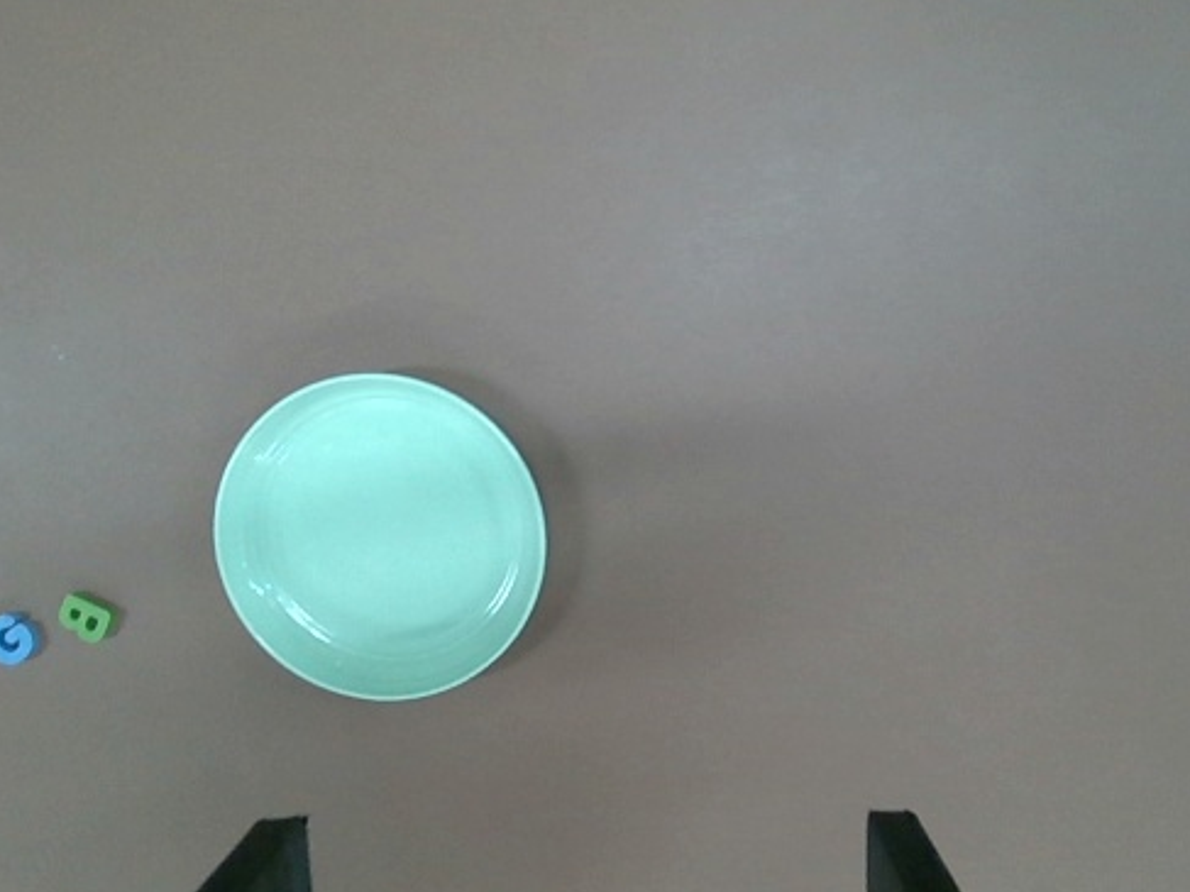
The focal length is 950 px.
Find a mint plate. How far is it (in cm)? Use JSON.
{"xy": [382, 538], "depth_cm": 58.1}
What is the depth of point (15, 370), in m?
0.57
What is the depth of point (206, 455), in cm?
57.9
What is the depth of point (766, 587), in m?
0.58
